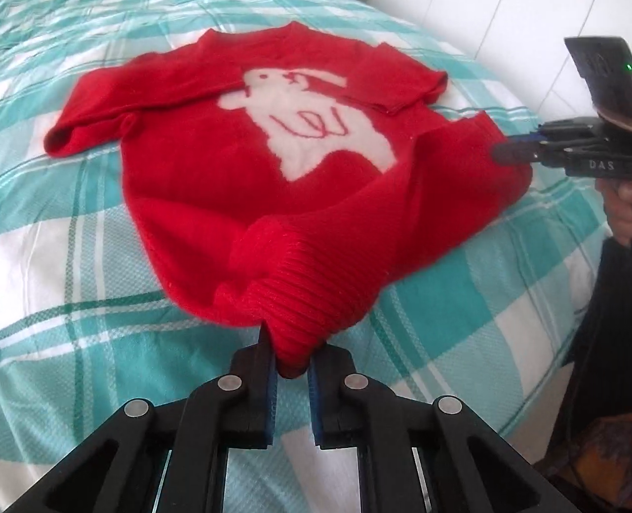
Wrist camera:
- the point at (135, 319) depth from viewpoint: 142 mm.
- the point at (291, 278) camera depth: 104 mm.
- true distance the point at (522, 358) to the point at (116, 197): 334 mm.
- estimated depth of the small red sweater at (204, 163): 205 mm.
